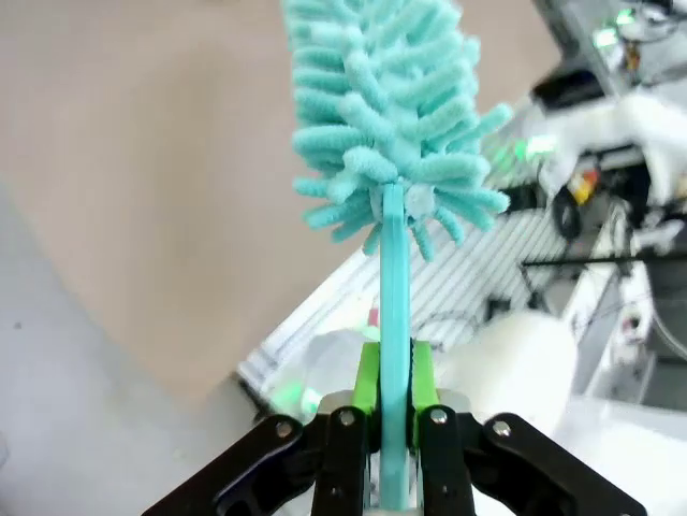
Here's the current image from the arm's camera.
How distant is point (41, 483) from point (586, 208), in inches? Tell me briefly.
That's roughly 81.5 in.
Give me the direct distance from point (568, 23) to point (266, 72). [inches] Tell me briefly.
That's roughly 71.5 in.
What distance is point (113, 91) from the camera at, in inches? Tell me briefly.
Point (113, 91) sits about 14.2 in away.
How far is point (278, 276) from where the picture was taken, in inches? Tell me briefly.
Maybe 18.2 in.
